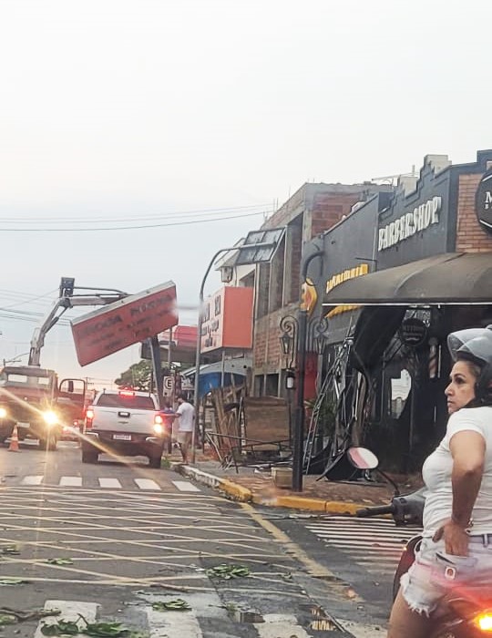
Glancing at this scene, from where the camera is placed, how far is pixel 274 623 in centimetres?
720

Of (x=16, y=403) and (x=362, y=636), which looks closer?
(x=362, y=636)

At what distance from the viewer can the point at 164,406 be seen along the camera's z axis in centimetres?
3388

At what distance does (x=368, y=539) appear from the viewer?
12.2m

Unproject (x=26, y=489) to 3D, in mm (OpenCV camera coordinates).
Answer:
(-3403, 2653, 16062)

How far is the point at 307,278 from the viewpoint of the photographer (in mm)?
27328

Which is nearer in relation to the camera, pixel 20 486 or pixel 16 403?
pixel 20 486

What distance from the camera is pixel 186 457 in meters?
25.7

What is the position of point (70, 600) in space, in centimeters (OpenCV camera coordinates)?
(-129, 207, 762)

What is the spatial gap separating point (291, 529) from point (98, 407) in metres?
11.8

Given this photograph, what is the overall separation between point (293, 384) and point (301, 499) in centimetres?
301

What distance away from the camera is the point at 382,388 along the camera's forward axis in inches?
829

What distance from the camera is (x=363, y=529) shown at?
42.9 feet

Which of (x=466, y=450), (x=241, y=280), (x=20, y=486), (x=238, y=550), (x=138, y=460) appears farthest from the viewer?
(x=241, y=280)

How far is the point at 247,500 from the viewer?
16.1m

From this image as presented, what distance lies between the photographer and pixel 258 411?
76.6 feet

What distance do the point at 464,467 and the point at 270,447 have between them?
20462mm

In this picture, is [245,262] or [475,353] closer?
[475,353]

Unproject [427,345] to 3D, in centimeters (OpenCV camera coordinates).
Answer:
(322, 48, 1830)

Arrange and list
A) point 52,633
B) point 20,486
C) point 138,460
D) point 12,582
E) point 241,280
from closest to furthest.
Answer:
point 52,633, point 12,582, point 20,486, point 138,460, point 241,280

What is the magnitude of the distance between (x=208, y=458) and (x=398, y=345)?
8.68 meters

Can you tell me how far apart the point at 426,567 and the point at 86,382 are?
108 ft

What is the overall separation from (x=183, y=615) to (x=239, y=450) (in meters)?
15.9
